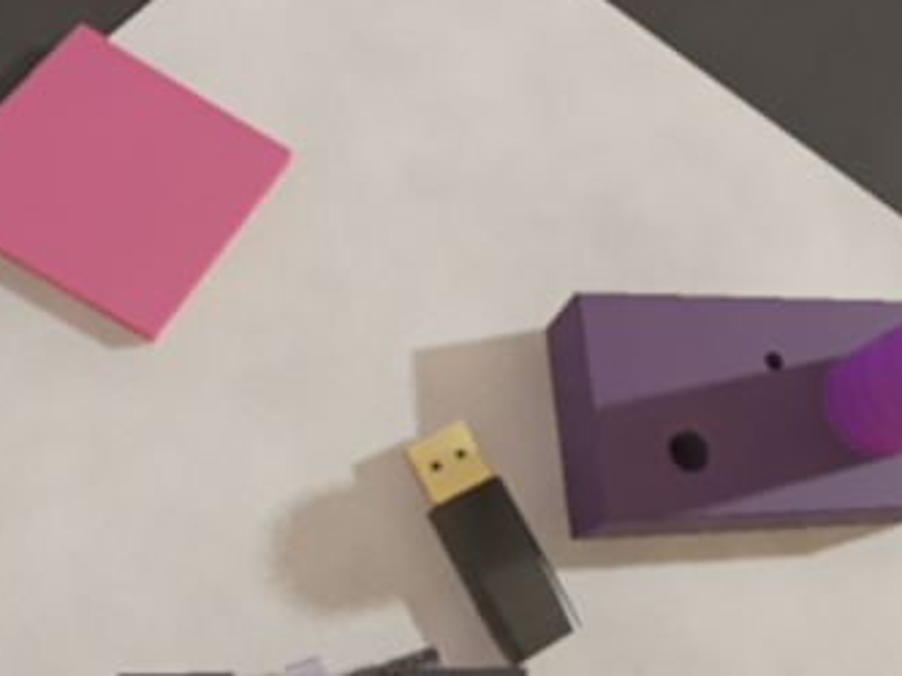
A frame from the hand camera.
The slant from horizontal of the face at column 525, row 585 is 0°.
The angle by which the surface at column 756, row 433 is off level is 0°.
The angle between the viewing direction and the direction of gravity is 26°.
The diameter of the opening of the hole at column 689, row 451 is 8 mm.
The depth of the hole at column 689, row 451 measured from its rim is 11 mm.
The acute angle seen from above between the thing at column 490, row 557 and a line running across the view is 61°.
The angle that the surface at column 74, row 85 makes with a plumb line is 90°.
